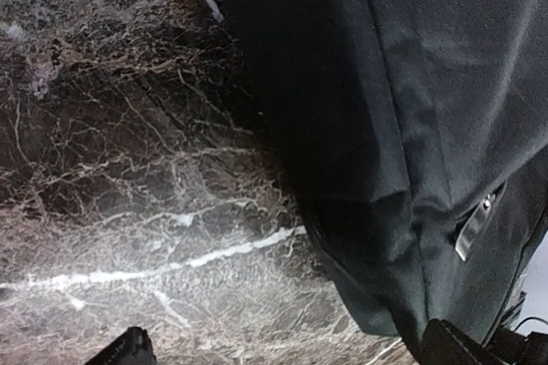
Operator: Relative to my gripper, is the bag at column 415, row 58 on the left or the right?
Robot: right
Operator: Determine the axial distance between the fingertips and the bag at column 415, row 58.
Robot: 0.046 meters
